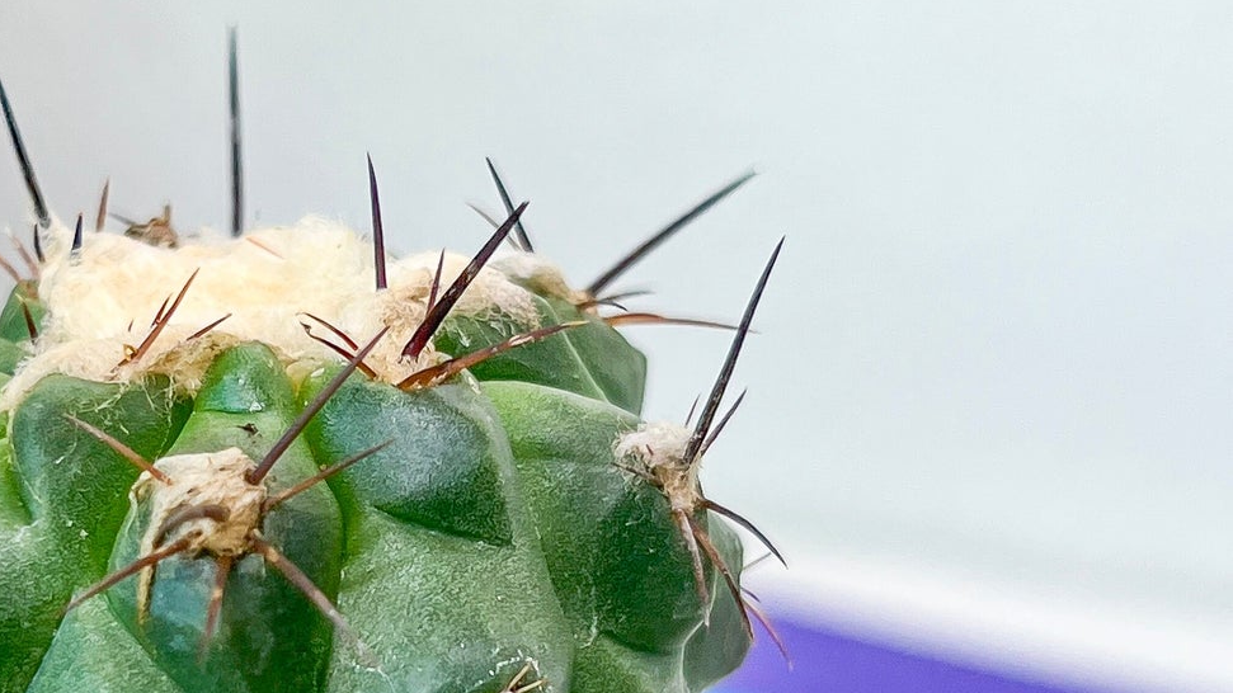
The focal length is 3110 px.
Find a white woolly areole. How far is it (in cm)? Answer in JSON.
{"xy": [246, 301], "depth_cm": 17.2}
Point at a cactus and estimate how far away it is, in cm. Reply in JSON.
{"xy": [240, 658], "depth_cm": 15.2}
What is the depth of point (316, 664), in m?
0.155
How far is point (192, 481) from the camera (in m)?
0.150
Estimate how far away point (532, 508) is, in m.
0.160
